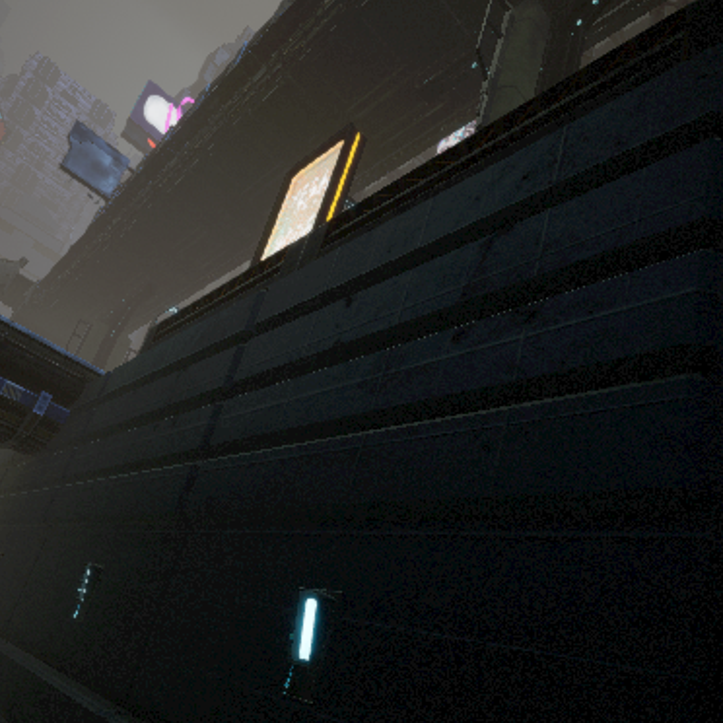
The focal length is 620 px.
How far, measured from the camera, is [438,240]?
255 inches

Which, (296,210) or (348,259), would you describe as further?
(296,210)

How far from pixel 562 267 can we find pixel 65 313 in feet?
126

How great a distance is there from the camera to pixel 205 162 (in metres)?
24.1

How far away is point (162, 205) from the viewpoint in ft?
87.7

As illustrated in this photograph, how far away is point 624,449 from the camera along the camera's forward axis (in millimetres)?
3751

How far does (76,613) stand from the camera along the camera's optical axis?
8726 mm

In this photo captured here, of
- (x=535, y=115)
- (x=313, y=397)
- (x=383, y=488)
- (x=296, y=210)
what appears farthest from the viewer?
(x=296, y=210)

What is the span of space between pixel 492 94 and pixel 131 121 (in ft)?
173

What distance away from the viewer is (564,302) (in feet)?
15.6

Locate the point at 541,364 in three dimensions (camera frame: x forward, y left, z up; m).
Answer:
(4.59, -1.26, -0.05)

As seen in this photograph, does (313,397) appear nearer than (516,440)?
No

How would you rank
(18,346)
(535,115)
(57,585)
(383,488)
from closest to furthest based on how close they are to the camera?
(383,488), (535,115), (57,585), (18,346)

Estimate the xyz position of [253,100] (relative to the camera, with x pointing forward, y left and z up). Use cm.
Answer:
(2118, 356, 820)

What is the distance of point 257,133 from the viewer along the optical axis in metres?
22.3

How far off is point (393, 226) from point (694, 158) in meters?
3.26

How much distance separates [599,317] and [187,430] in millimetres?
5975

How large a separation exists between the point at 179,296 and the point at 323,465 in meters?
29.6

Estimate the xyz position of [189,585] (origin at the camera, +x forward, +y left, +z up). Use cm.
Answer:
(682, 201, -262)

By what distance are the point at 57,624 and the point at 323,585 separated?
20.8 ft

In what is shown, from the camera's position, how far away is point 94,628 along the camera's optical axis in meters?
8.04

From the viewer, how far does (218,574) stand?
21.4ft

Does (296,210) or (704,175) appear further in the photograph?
(296,210)
